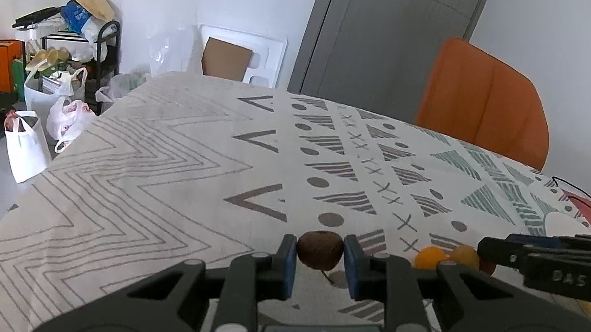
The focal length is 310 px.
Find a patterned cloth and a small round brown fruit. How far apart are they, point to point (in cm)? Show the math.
Patterned cloth: pixel (206, 168), depth ≈ 22.5 cm
Small round brown fruit: pixel (319, 248), depth ≈ 13.4 cm
Gap across the image ≈ 9.5 cm
Depth gap = 22.5 − 13.4 = 9.1 cm
Distance = √(gap across the image² + depth gap²) = √(9.5² + 9.1²) = 13.2 cm
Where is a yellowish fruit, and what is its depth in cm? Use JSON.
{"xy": [464, 254], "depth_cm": 20.9}
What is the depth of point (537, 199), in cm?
38.7
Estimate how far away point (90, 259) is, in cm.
12.7
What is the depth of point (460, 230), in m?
0.250
